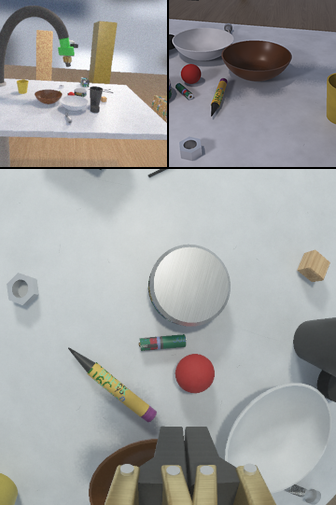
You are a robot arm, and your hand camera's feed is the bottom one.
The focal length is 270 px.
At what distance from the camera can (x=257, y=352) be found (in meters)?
0.321

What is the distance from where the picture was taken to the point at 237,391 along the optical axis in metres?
0.323

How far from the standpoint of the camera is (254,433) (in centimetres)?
32.7

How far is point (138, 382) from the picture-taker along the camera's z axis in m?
0.306

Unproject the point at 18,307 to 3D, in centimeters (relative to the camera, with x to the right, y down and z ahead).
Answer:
(-17.2, -3.4, 28.1)

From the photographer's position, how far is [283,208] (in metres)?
0.309

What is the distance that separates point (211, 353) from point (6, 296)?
252mm

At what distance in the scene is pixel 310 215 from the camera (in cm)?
31.5

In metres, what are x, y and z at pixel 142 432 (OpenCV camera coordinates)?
(-0.031, 0.115, 0.313)

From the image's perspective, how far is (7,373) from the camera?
0.938 feet

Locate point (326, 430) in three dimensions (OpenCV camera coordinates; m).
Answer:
(0.211, 0.123, 0.303)

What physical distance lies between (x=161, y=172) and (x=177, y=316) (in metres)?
0.179

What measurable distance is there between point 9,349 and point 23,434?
10.9 centimetres

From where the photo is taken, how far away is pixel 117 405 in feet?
1.003

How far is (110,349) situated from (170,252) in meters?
0.124

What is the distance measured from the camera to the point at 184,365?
0.277m
